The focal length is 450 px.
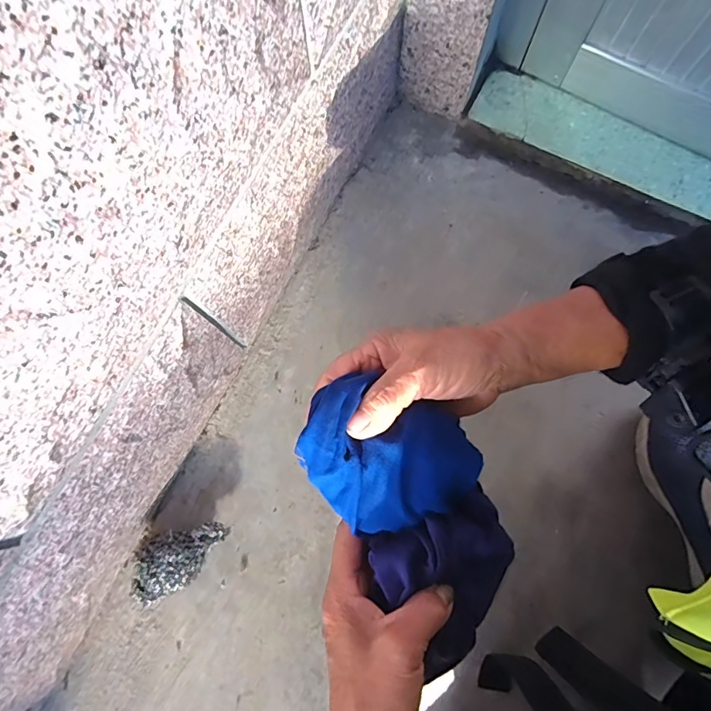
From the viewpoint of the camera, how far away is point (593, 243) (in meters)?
0.559

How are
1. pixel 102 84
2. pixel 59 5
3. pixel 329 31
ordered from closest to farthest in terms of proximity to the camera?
pixel 59 5 → pixel 102 84 → pixel 329 31

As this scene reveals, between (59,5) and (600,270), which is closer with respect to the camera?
(59,5)

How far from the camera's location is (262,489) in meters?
0.504

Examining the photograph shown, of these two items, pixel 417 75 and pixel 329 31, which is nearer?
pixel 329 31

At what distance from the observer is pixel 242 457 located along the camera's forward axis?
1.669ft

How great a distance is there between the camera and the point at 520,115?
570 millimetres

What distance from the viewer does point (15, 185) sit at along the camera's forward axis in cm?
18.1

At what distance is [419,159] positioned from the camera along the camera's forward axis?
0.582 meters

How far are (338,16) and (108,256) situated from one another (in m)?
0.272

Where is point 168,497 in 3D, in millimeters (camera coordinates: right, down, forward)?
(-205, 155, 496)

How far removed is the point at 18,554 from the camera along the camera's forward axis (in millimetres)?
303

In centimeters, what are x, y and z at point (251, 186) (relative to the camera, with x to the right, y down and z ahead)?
(-8.3, -13.5, 36.2)

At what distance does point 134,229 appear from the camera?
0.253 metres

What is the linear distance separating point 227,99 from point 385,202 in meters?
0.314

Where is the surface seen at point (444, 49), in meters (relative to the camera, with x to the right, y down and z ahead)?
(0.098, -0.334, 0.495)

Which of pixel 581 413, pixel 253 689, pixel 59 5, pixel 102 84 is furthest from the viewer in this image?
pixel 581 413

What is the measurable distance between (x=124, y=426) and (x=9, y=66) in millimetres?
250

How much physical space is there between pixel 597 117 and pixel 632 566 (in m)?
0.531

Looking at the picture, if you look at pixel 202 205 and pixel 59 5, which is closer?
pixel 59 5

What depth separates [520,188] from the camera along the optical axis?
1.901 ft

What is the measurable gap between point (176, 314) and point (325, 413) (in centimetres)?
17.3

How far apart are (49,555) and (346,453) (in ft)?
0.857
